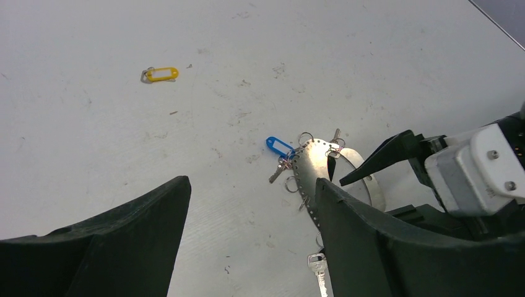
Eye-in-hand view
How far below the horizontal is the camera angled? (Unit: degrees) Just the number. 65
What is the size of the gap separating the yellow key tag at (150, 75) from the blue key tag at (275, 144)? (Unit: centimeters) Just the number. 18.2
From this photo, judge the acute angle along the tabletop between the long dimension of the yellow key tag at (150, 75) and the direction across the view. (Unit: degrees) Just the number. 8
